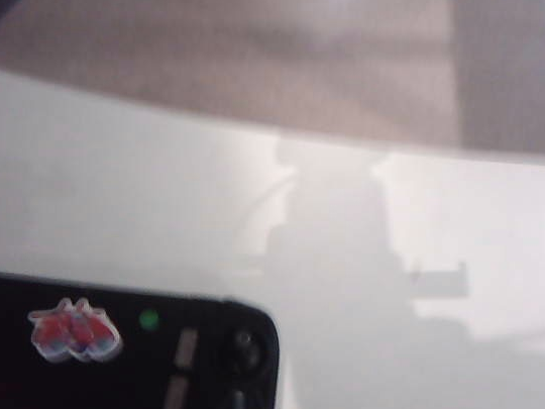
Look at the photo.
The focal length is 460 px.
How wide is the red cartoon sticker where the fingers would close on it (m)?
0.029 m
Can u tell how long the red cartoon sticker is
I need it in m.
0.043 m
The red cartoon sticker — depth (m)?
0.251 m
Determine the distance from the red cartoon sticker @ (77, 331) to the green light @ (149, 317). I need it in m.
0.038 m
What is the depth value of the green light (m)?
0.259 m
